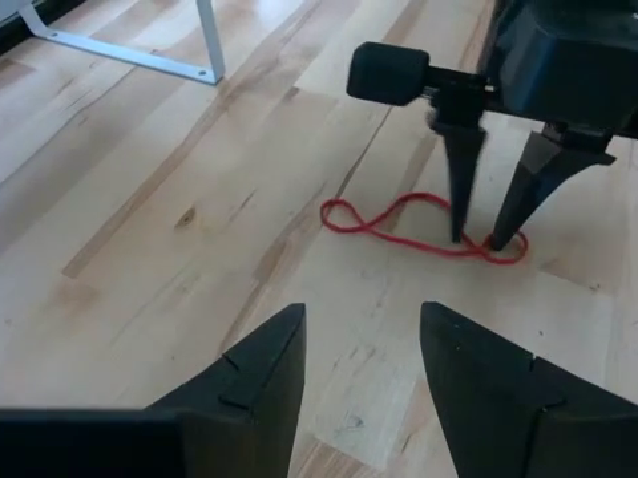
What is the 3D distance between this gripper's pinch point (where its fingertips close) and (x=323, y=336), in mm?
131

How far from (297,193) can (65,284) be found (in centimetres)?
15.4

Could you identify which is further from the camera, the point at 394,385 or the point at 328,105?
the point at 328,105

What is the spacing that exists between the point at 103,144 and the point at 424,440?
304 millimetres

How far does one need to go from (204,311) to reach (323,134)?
16.3cm

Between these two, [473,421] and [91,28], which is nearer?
[473,421]

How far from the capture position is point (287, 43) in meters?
0.408

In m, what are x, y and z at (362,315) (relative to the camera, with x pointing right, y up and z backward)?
(0.024, -0.043, -0.242)

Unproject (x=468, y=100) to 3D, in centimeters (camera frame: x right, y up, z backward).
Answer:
(8.0, 7.4, -22.8)

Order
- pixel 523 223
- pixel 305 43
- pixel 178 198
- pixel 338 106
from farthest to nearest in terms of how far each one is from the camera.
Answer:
pixel 305 43 > pixel 338 106 > pixel 178 198 > pixel 523 223

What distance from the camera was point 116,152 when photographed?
1.072 ft

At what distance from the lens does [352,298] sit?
248 mm

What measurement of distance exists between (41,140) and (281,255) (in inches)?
8.79

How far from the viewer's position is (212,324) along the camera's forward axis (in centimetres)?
24.2

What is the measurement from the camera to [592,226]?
0.892 ft

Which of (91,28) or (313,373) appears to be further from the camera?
(91,28)

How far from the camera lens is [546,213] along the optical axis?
27.9 centimetres

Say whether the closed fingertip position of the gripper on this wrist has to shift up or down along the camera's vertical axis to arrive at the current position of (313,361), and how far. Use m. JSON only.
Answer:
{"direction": "down", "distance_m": 0.045}

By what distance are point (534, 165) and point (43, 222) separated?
311 mm

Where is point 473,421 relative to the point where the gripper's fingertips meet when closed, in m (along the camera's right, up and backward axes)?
(0.016, -0.013, 0.032)

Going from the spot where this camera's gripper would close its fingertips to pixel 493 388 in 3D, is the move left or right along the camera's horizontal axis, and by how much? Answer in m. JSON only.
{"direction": "right", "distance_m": 0.017}

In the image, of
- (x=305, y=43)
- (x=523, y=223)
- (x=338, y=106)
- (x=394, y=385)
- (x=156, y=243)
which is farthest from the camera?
(x=305, y=43)

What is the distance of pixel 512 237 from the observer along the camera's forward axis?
0.882 ft

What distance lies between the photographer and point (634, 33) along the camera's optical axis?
0.535ft

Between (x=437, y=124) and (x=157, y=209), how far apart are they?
7.42 inches

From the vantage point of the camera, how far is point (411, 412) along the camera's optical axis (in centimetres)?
21.0

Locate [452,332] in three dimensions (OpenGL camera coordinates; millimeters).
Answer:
(27, -19, -86)
